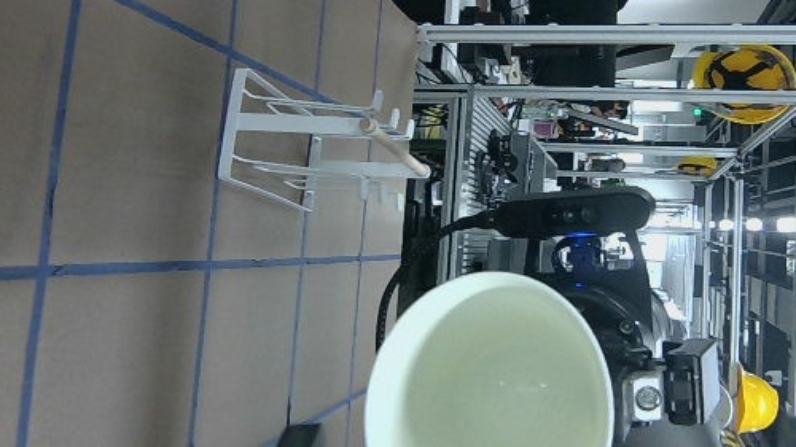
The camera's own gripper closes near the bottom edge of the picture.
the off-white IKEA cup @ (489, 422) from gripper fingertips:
11.5 cm
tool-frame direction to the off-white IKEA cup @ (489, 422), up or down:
down
